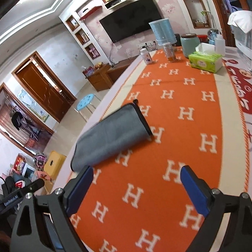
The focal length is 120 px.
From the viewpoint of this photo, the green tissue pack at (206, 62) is 35.0 cm away.
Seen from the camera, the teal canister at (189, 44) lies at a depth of 43.2 cm.
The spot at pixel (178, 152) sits 25.7 cm from the camera.
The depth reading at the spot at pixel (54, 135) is 276.2 cm.
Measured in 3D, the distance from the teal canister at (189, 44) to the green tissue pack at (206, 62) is 17.3 cm.
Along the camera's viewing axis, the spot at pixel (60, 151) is 211.1 cm out.
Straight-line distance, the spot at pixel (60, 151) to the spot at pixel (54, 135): 91.5 cm.
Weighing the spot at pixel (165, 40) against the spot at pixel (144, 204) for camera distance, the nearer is the spot at pixel (144, 204).
